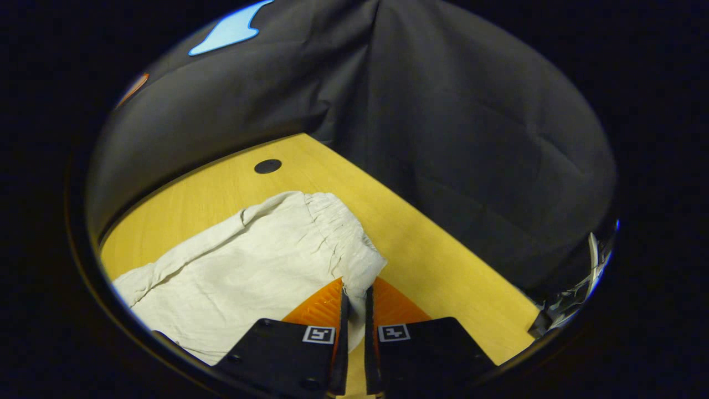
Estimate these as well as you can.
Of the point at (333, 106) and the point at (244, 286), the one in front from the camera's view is the point at (244, 286).
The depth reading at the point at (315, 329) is six centimetres.
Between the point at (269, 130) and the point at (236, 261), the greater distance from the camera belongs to the point at (269, 130).
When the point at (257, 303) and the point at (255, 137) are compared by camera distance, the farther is the point at (255, 137).
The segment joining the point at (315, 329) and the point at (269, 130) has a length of forty-six centimetres.
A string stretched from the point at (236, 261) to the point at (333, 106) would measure fifty-two centimetres.
